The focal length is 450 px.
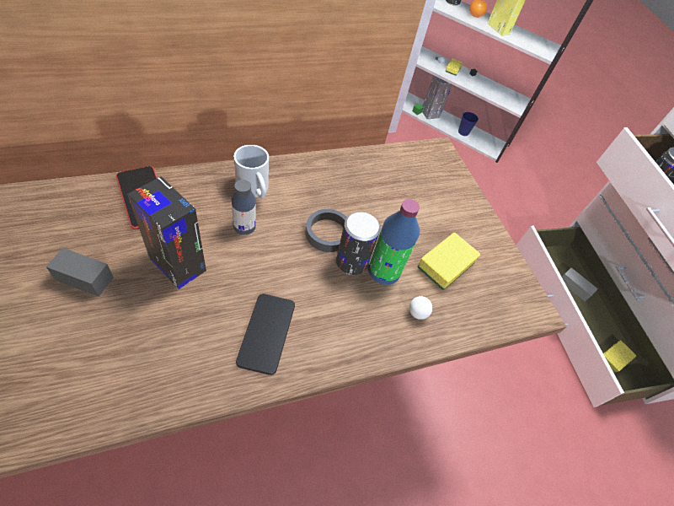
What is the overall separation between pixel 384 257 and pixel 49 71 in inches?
35.93

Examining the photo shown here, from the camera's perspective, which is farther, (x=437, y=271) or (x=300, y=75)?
(x=300, y=75)

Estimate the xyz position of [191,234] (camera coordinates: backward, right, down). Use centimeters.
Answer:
(-75.2, -24.0, -3.0)

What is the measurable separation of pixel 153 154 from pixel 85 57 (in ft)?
1.089

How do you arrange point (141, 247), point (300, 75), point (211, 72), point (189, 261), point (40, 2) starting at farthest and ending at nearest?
point (300, 75), point (211, 72), point (40, 2), point (141, 247), point (189, 261)

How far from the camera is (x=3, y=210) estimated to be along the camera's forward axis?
877 mm

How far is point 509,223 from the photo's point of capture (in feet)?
6.513

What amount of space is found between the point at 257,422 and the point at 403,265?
79.0 centimetres

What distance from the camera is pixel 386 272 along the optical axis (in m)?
0.865

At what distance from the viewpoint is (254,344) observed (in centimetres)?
78.1

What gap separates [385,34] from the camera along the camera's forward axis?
4.116ft

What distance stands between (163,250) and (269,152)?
2.619ft

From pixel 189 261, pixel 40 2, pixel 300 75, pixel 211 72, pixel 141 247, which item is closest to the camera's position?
pixel 189 261

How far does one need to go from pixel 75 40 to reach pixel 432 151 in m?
0.875

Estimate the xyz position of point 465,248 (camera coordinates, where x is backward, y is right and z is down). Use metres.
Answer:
(-0.937, 0.265, -0.010)

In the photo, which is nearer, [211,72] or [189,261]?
[189,261]

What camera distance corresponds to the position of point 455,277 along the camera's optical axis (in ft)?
2.976

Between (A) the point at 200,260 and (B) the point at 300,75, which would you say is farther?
(B) the point at 300,75

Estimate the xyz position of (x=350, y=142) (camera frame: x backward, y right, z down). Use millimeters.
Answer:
(-1555, 48, -376)

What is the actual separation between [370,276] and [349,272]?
1.79 inches

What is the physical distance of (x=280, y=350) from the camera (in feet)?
2.564

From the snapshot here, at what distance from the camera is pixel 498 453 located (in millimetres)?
1408

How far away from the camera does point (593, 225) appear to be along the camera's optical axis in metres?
1.723
